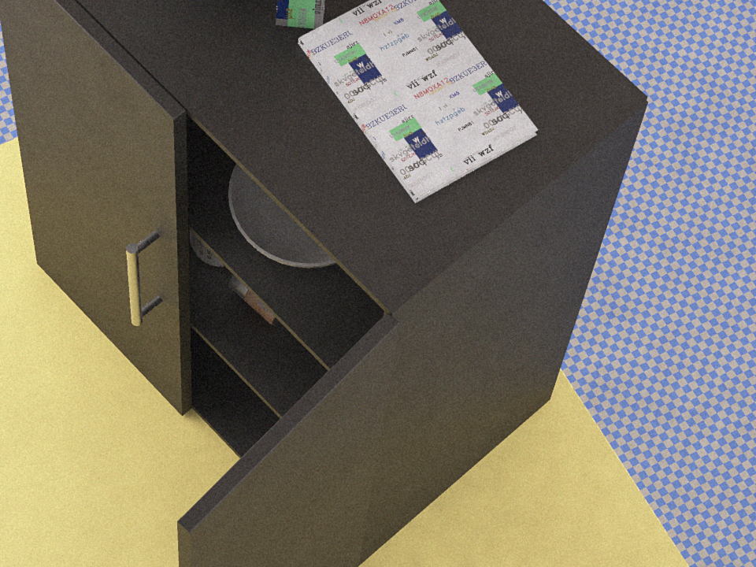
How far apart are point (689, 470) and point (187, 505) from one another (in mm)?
1015

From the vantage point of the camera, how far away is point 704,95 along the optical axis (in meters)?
3.580

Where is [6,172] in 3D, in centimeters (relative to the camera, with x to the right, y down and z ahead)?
(-41.9, -12.5, 268.3)

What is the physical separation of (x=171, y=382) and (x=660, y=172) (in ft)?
4.001

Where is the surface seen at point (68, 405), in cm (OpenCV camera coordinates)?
(-33.3, 13.2, 256.6)

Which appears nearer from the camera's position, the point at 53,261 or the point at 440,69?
the point at 440,69

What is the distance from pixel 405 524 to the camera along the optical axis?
2.525 meters

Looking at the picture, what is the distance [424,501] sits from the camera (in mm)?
2514

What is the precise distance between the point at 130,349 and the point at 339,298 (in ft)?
1.523

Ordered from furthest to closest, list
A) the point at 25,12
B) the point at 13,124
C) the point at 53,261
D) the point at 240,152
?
the point at 13,124, the point at 53,261, the point at 25,12, the point at 240,152

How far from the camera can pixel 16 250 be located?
2.643 m

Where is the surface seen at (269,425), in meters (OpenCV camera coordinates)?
(-0.117, 0.153, 2.562)

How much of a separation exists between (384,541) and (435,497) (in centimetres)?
7.5

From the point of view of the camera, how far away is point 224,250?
2172mm

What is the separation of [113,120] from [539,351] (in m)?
0.536

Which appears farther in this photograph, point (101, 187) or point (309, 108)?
point (101, 187)

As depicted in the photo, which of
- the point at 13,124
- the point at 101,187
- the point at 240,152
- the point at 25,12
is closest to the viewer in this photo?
the point at 240,152

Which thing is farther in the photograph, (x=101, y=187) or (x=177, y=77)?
(x=101, y=187)

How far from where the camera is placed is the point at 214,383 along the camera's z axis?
257.9 centimetres

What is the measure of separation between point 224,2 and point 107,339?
0.664m

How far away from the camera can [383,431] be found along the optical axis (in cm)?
217.2

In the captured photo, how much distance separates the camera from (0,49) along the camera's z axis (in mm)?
3538

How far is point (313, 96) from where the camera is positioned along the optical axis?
2000 millimetres
